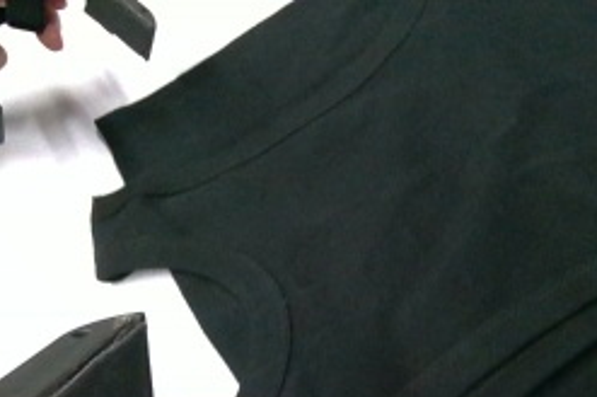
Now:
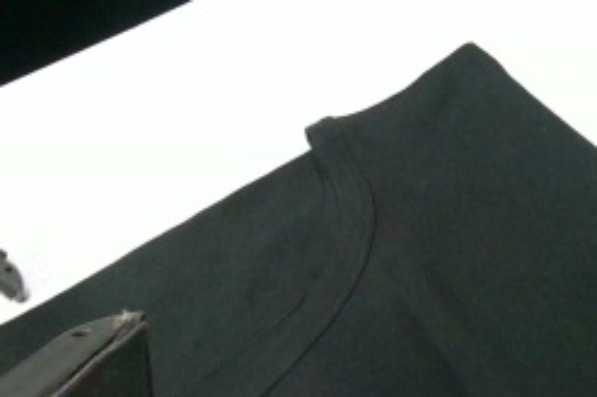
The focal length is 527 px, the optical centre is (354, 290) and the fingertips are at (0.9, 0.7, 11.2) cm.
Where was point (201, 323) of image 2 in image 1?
[303, 62]
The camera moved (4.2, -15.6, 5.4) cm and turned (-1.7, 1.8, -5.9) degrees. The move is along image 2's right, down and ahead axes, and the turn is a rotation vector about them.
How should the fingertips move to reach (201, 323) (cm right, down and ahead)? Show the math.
Same point in image 1: (303, 62)
Lens distortion: small
With the camera's turn undone = (303, 62) rotated by (1.7, -1.8, 5.9) degrees = (310, 38)
Parallax in y = 38 - 323 = -285 px
Pixels from centre = 38 - 290 = -252 px
Depth = (focal length * move down - pixels from centre * move ahead) / parallax = (527 * (-15.6) - (-252) * 5.4) / (-285) = (-8221.2 - (-1360.8)) / (-285) = -6860.4 / (-285) = 24.1 cm
Right of the camera = (x - centre x) * depth / focal length = (201 - 354) * 24.1 / 527 = -7.0 cm
Down from the camera = (y - centre y) * depth / focal length = (323 - 290) * 24.1 / 527 = 1.5 cm
Offset = (right, down, depth) - fingertips = (-7.0, 1.5, 24.1) - (0.9, 0.7, 11.2) = (-7.9, 0.8, 12.9) cm
Is that point where the fingertips would close? no
